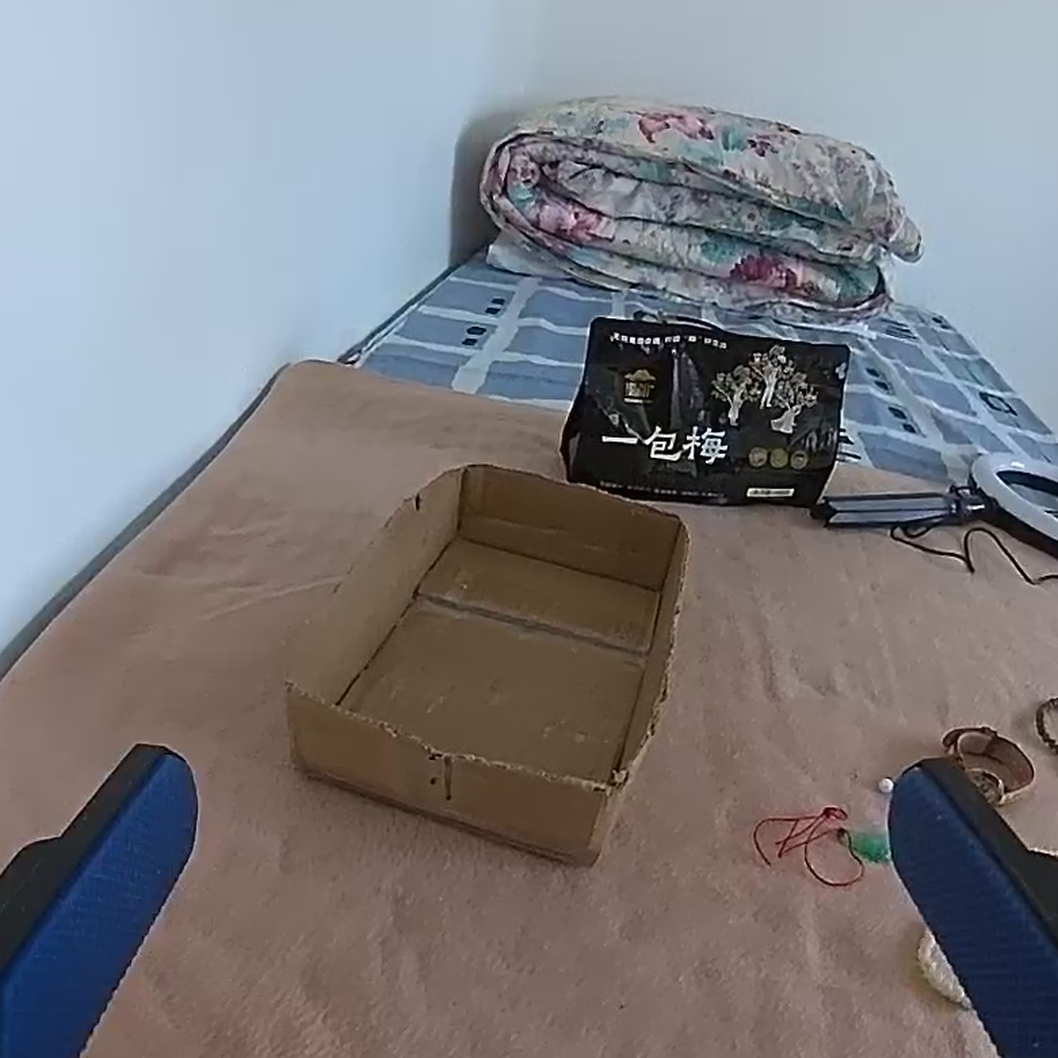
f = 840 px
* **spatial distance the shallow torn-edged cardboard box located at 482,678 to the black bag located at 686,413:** 31.7 cm
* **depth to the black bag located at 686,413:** 68.9 cm
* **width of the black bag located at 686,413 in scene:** 14.9 cm
